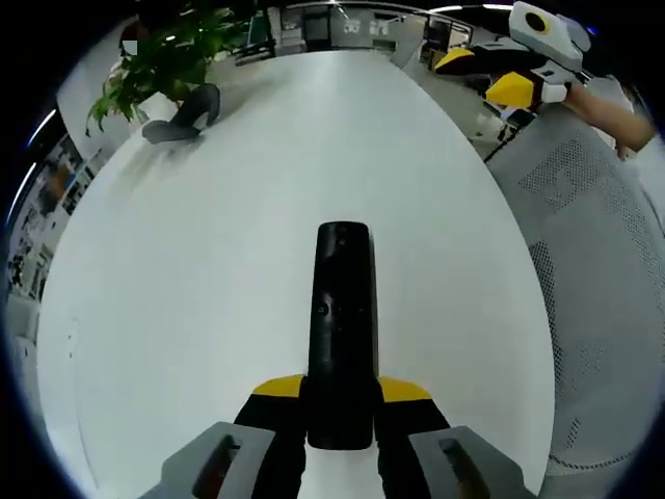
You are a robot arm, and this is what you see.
Can you see whether pixel <482, 296> or pixel <227, 386> is farther from the camera?
1. pixel <227, 386>
2. pixel <482, 296>
2

What depth does the camera see pixel <396, 129> at?
1. 13.9 centimetres
2. 46.2 centimetres
3. 25.4 centimetres
3

Pixel <299, 300> or pixel <321, 342>: which one is nearer the camera?
1. pixel <299, 300>
2. pixel <321, 342>
2

